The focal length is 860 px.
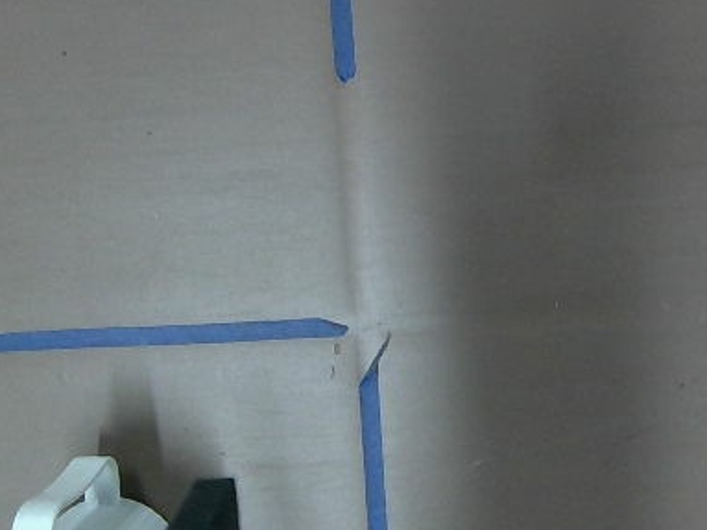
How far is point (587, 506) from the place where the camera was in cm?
43.4

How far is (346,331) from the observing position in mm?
432

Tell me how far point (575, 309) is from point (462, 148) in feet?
0.313

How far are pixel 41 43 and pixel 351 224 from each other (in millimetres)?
172

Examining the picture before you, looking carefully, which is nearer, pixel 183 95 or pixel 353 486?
pixel 183 95

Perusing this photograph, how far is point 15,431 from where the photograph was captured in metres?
0.466

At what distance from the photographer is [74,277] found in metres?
0.444

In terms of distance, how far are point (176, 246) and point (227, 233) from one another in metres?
0.027

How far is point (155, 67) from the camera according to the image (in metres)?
0.417

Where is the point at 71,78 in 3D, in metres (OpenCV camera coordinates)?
(-0.135, -0.090, 0.423)

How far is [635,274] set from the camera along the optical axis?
0.407m

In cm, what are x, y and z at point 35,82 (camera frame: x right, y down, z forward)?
(-15.3, -8.9, 42.6)

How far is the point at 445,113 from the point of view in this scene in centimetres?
40.4

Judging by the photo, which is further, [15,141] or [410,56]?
[15,141]

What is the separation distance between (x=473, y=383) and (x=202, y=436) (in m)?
0.142

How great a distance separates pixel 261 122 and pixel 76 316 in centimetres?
13.7

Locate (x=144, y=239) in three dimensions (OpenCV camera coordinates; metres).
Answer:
(-0.102, -0.013, 0.435)

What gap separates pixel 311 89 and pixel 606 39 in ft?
0.460

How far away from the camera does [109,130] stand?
1.398 ft

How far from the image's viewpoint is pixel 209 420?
45.1 centimetres

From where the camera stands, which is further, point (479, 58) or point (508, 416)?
point (508, 416)
